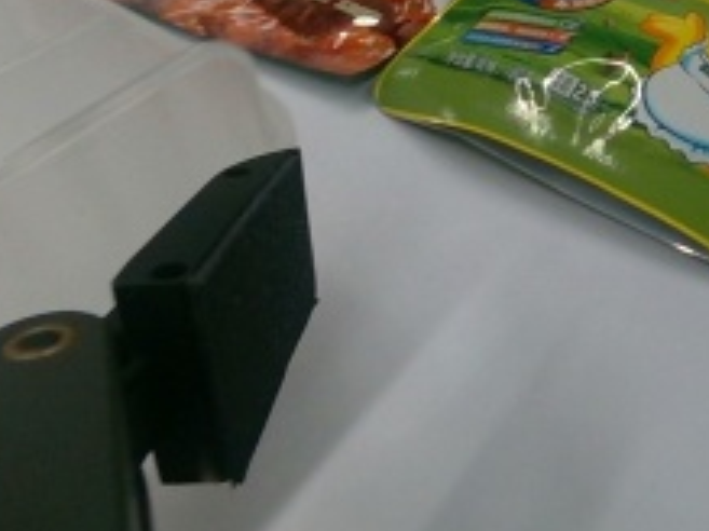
[request] What's the straight distance from the spot at pixel [50, 296] over to the spot at pixel [581, 435], in centimetres?
[reply] Close to 11.6 cm.
[request] For this image, determine the depth of the spot at pixel [474, 105]. [centimetres]
[reply] The camera is 21.5 cm from the spot at pixel [474, 105].
[request] Which is farther away in this picture, the spot at pixel [581, 435] or the spot at pixel [50, 296]?
[reply] I think the spot at pixel [581, 435].
[request] What's the depth of the spot at pixel [493, 373] in this frame, in centimetres?
[reply] About 17.8 cm.
[request] Which of these two is further from the camera: the spot at pixel [561, 157], the spot at pixel [668, 432]?
[reply] The spot at pixel [561, 157] is further.
